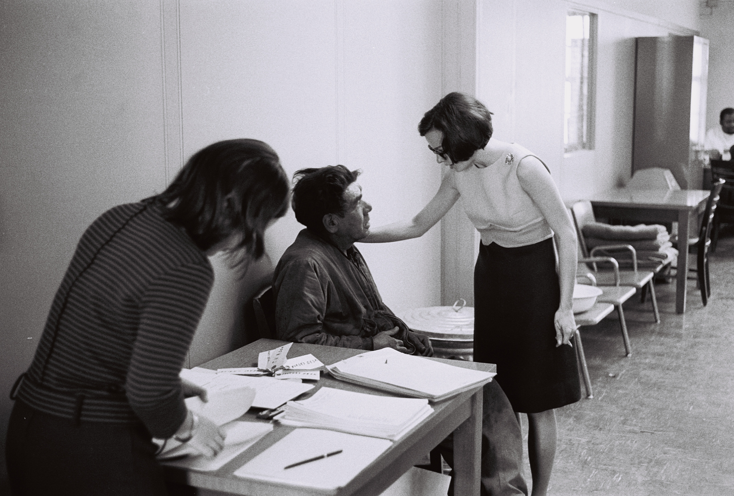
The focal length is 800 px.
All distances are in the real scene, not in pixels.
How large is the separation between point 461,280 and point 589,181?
10.0ft

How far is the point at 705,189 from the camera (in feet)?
32.4

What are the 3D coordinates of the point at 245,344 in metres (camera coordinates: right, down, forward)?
(-0.45, 0.36, 2.96)

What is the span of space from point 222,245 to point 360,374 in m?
0.75

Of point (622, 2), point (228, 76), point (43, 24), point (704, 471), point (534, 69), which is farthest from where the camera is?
point (622, 2)

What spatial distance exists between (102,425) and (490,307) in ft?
5.60

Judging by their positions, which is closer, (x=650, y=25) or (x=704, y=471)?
(x=704, y=471)

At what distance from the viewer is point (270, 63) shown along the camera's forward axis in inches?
119

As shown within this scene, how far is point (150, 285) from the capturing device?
1452 mm

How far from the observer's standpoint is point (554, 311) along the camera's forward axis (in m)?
2.86

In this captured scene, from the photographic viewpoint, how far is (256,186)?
61.1 inches

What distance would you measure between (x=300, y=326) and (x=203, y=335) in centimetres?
36

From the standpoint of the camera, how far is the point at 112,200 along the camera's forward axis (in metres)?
2.31

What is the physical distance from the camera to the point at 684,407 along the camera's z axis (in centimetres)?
423

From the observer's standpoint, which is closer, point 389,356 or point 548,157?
point 389,356

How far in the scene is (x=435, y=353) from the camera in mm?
3414

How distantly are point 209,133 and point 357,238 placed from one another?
642 millimetres

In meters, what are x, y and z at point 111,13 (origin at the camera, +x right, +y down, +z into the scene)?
(-0.72, -0.67, 2.27)

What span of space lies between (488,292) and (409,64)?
5.45 feet

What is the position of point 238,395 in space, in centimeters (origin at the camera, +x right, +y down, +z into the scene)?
(-29, 33, 181)

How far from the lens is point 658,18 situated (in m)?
9.30

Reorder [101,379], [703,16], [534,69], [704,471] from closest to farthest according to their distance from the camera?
1. [101,379]
2. [704,471]
3. [534,69]
4. [703,16]
